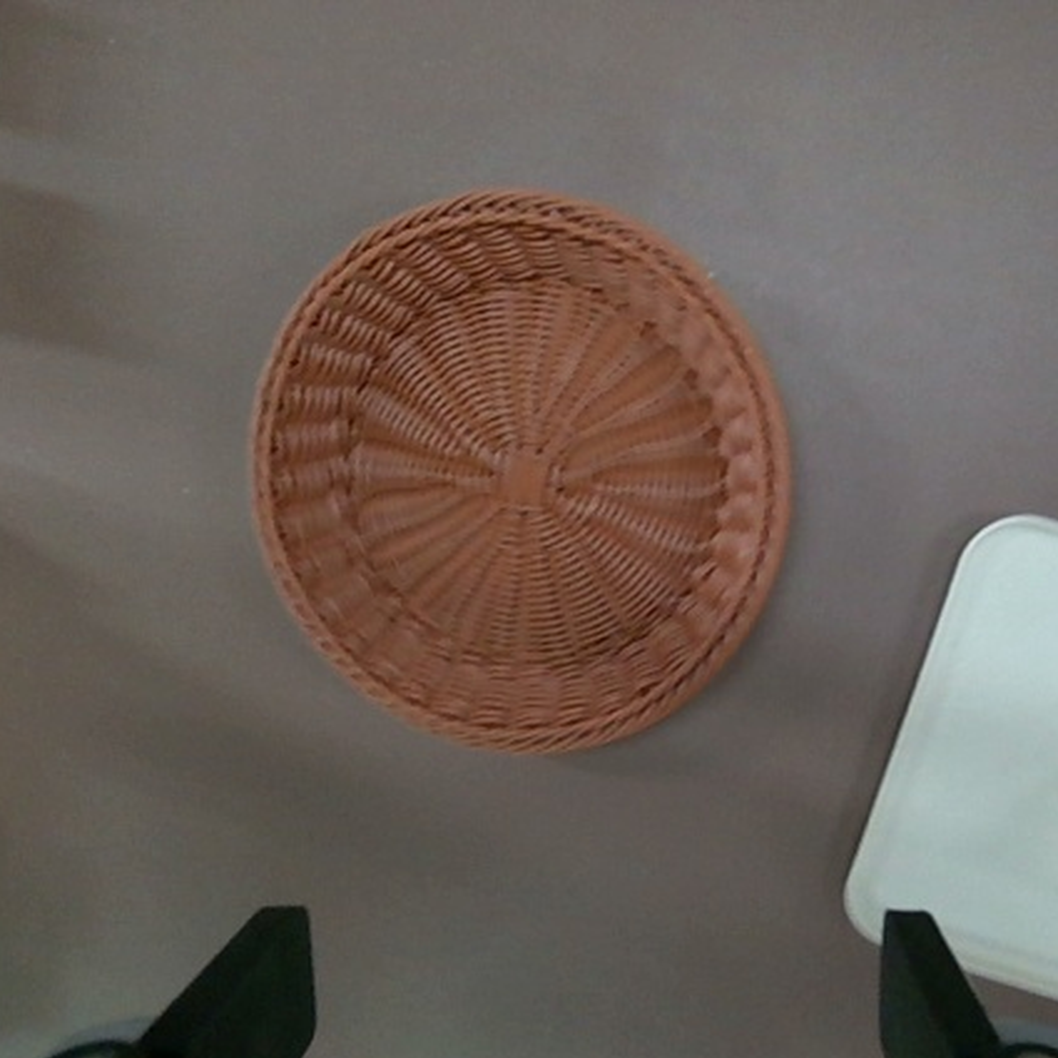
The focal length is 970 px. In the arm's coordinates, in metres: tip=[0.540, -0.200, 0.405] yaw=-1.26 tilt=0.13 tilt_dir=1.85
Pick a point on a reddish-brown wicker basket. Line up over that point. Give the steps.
Reddish-brown wicker basket: at (521, 469)
Where the gripper would land: (738, 604)
Error right in the image: about -0.125 m
Error up in the image: about 0.069 m
Image right, in the arm's axes = (cos(yaw), sin(yaw)) = (cos(-1.26), sin(-1.26)) = (0.306, -0.952)
Image up, in the arm's axes = (-sin(yaw), cos(yaw)) = (0.952, 0.306)
Move = error right * image right + error up * image up = -0.125 * (0.306, -0.952) + 0.069 * (0.952, 0.306) = (0.027, 0.140) m
Target = tip + move = (0.540, -0.200) + (0.027, 0.140) = (0.567, -0.060) m
Length of the move = sqrt(0.027^2 + 0.140^2) = 0.143 m
Lined up to begin with (within 0.02 m)? 0.143 >= 0.02, so no
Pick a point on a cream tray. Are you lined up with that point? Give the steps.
Cream tray: at (1044, 723)
Where the gripper would land: (738, 604)
Error right in the image: about 0.170 m
Error up in the image: about -0.076 m
Image right, in the arm's axes = (cos(yaw), sin(yaw)) = (cos(-1.26), sin(-1.26)) = (0.306, -0.952)
Image up, in the arm's axes = (-sin(yaw), cos(yaw)) = (0.952, 0.306)
Move = error right * image right + error up * image up = 0.170 * (0.306, -0.952) + (-0.076) * (0.952, 0.306) = (-0.020, -0.185) m
Target = tip + move = (0.540, -0.200) + (-0.020, -0.185) = (0.520, -0.385) m
Length of the move = sqrt((-0.020)^2 + (-0.185)^2) = 0.186 m
Lined up (within 0.02 m)? 0.186 >= 0.02, so no
